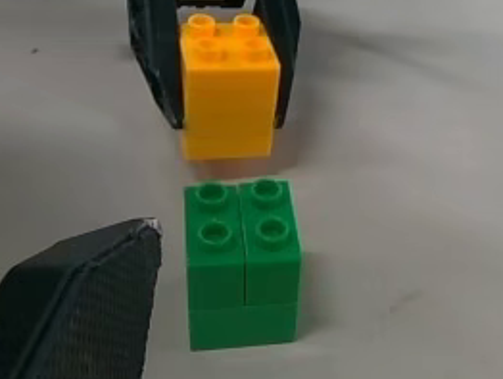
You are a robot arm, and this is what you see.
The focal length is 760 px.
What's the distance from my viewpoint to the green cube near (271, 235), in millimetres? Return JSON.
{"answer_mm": 213}
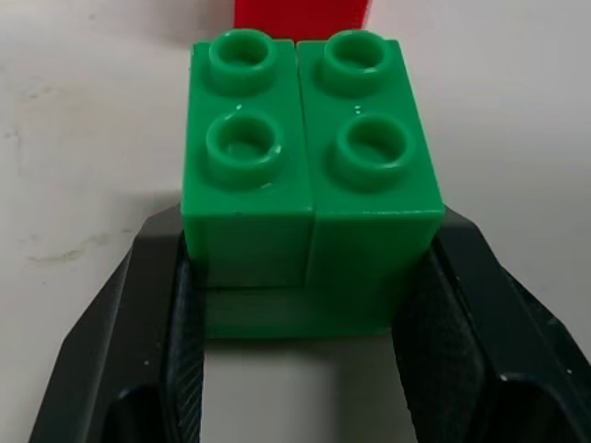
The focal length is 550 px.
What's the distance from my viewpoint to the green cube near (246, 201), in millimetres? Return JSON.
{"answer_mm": 70}
